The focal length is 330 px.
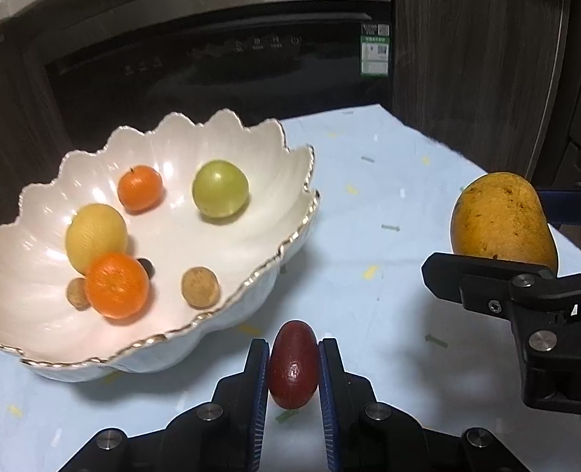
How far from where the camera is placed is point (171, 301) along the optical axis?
221 millimetres

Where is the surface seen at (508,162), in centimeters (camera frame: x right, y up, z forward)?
(42.7, 15.3, 54.5)

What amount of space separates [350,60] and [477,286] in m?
0.454

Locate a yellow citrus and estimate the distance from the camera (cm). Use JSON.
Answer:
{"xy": [96, 234], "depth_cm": 21.6}

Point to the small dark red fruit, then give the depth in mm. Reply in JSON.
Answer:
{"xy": [294, 372], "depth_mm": 105}

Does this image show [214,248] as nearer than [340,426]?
No

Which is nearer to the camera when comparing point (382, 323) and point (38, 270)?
point (382, 323)

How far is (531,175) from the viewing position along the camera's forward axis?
55.6cm

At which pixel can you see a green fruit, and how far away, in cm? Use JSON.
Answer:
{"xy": [221, 189], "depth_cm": 25.9}

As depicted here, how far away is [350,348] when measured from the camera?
19.1 cm

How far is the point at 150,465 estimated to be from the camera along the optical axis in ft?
0.192

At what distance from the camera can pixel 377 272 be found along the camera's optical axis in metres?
0.233

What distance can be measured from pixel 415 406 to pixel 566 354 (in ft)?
0.426

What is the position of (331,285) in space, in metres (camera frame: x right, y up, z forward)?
(0.028, -0.034, 0.228)

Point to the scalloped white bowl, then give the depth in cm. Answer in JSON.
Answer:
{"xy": [297, 231], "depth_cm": 18.1}

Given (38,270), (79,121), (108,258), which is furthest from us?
(79,121)

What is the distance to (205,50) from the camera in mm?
442

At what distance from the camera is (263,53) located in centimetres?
44.9

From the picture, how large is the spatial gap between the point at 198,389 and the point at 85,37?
0.556m

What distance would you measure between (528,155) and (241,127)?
0.566 meters

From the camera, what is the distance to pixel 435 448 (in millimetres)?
63
